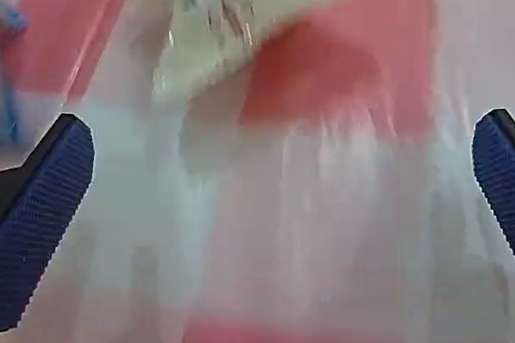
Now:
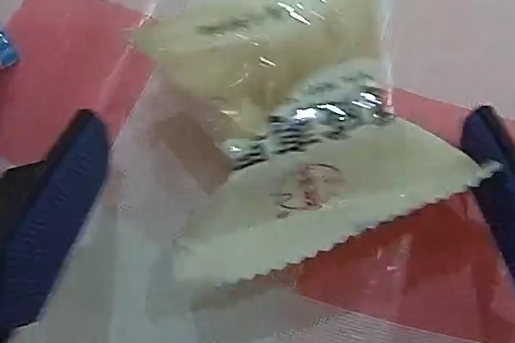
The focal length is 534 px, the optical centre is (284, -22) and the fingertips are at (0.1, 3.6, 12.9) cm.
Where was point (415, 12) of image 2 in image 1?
out of view
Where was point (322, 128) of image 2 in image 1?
out of view
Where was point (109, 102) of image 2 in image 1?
[96, 34]
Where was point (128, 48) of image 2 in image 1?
out of view
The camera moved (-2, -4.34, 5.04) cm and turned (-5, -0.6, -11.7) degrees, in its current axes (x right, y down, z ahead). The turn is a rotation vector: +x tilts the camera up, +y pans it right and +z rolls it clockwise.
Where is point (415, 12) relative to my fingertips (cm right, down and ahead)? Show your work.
In image 1: out of view, so can't triangulate
Estimated depth ≈ 14.6 cm
Right of the camera = (x - centre x) · depth / focal length = (415 - 284) · 14.6 / 534 = 3.6 cm
Down from the camera = (y - centre y) · depth / focal length = (12 - (-22)) · 14.6 / 534 = 0.9 cm
Offset = (right, down, depth) - fingertips = (3.6, 0.9, 14.6) - (0.1, 3.6, 12.9) = (3.5, -2.7, 1.7) cm
Is that point where the fingertips would close? no
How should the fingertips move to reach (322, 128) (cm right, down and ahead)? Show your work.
In image 1: out of view, so can't triangulate
Estimated depth ≈ 9.3 cm
Right of the camera = (x - centre x) · depth / focal length = (322 - 284) · 9.3 / 534 = 0.7 cm
Down from the camera = (y - centre y) · depth / focal length = (128 - (-22)) · 9.3 / 534 = 2.6 cm
Offset = (right, down, depth) - fingertips = (0.7, 2.6, 9.3) - (0.1, 3.6, 12.9) = (0.6, -1.0, -3.6) cm
Is that point where the fingertips would close? no
